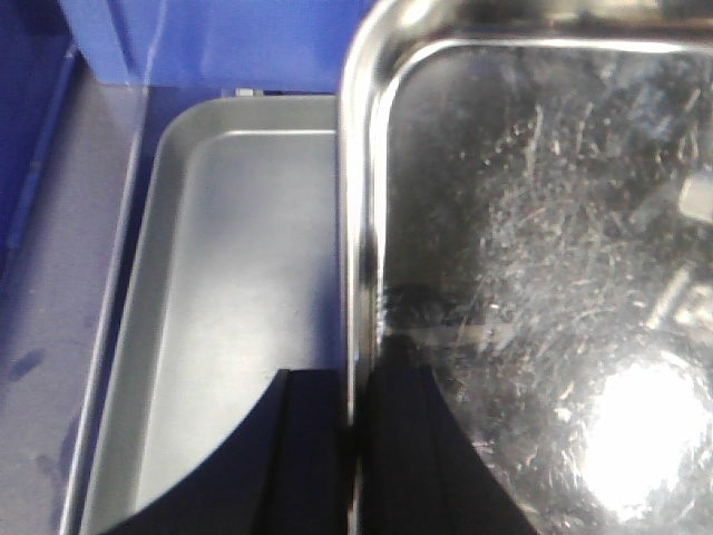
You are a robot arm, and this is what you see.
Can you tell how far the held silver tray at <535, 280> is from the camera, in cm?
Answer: 14.1 cm
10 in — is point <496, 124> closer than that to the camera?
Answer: yes
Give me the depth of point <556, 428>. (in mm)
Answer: 135 mm
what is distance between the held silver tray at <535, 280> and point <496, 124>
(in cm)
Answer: 4.1 cm
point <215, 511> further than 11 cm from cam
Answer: no
